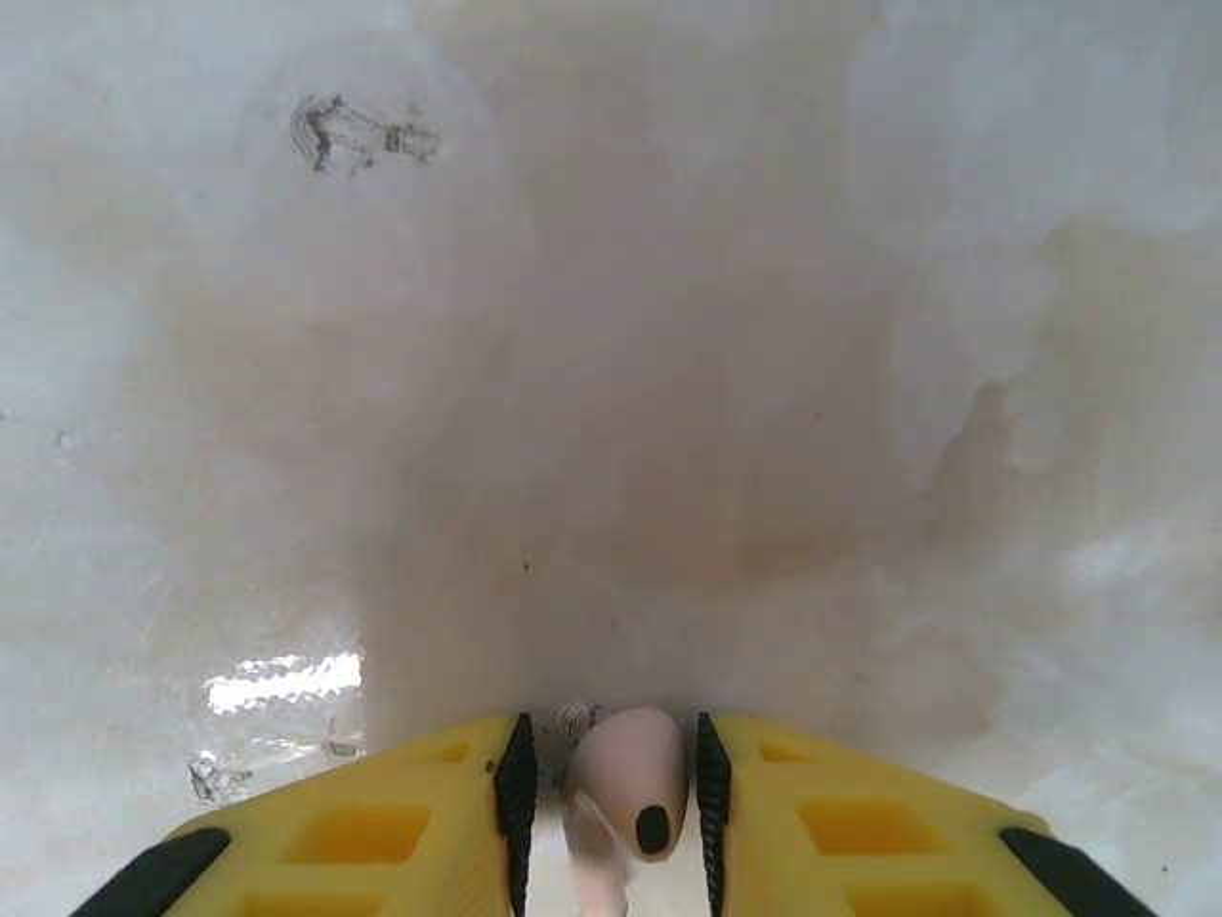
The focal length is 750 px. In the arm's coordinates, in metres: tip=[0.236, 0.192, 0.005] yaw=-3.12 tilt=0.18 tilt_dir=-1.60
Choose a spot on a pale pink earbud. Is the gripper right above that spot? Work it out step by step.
Pale pink earbud: at (636, 768)
Going straight down, the gripper lands at: (616, 750)
Error right in the image ≈ 0.002 m
Error up in the image ≈ 0.002 m
Image right, in the arm's axes = (cos(yaw), sin(yaw)) = (cos(-3.12), sin(-3.12)) = (-1.000, -0.022)
Image up, in the arm's axes = (-sin(yaw), cos(yaw)) = (0.022, -1.000)
Move = error right × image right + error up × image up = 0.002 × (-1.000, -0.022) + 0.002 × (0.022, -1.000) = (-0.002, -0.002) m
Goal = tip + move = (0.236, 0.192) + (-0.002, -0.002) = (0.234, 0.190) m
Length of the move = √((-0.002)² + (-0.002)²) = 0.003 m
Lined up (within 0.02 m)? 0.003 < 0.02, so yes
